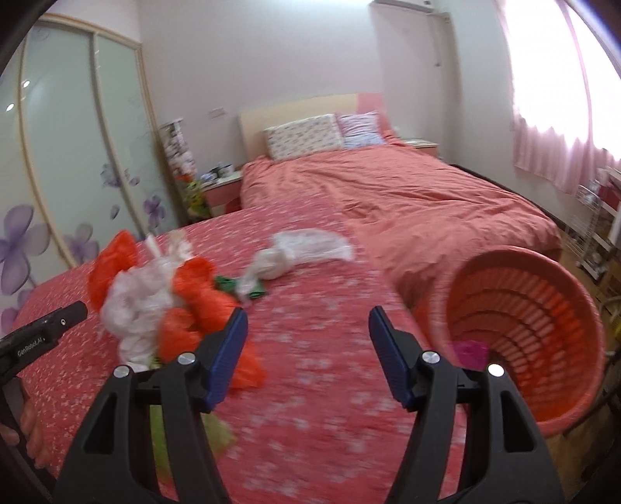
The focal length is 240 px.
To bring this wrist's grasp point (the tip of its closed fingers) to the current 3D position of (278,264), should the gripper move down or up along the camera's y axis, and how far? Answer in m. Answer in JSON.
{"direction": "up", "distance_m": 0.024}

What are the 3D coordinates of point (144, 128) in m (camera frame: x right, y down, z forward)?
(-1.581, -1.198, 1.646)

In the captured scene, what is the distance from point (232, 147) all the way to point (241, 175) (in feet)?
1.429

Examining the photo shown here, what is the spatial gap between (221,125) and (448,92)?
2.782 m

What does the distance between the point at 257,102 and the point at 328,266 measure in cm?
232.5

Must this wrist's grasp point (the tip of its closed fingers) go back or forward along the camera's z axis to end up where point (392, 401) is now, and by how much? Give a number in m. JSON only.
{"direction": "forward", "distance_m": 0.022}

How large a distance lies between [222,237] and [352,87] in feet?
7.984

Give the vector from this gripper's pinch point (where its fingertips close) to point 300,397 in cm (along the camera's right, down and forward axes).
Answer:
(-0.9, 8.0, 3.9)

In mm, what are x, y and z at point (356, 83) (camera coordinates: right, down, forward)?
(492, -1798, 2018)

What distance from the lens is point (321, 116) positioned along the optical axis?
200.5cm

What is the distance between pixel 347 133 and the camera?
6.813 ft

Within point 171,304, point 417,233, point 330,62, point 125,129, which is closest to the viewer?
point 171,304

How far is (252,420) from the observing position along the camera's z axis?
154 millimetres

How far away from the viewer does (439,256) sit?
2.125 feet

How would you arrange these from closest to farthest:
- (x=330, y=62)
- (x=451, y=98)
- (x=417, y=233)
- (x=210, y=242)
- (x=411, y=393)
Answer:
1. (x=411, y=393)
2. (x=210, y=242)
3. (x=417, y=233)
4. (x=330, y=62)
5. (x=451, y=98)

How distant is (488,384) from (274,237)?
1.157 ft

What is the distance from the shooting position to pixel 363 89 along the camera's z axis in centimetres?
206.5

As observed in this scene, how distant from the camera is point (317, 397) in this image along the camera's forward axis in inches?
6.54

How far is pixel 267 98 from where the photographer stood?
6.498 feet

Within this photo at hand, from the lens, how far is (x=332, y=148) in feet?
6.699

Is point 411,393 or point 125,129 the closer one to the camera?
point 411,393

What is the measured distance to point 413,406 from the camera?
0.200ft

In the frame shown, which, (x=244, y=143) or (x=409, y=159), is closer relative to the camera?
(x=409, y=159)

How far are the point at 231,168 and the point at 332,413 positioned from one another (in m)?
2.359

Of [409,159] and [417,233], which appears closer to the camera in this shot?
[417,233]

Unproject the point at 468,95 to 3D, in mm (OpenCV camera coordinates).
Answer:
(1938, -1932, 1926)

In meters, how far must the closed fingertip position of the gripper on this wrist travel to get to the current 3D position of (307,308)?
0.124
